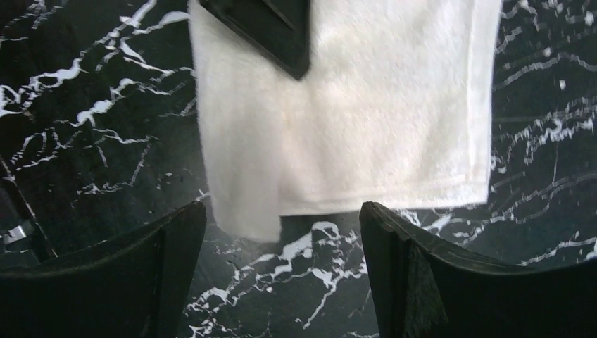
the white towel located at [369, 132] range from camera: 215mm
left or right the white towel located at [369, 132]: right
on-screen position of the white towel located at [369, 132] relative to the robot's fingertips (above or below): above
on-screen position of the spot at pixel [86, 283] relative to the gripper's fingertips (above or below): below
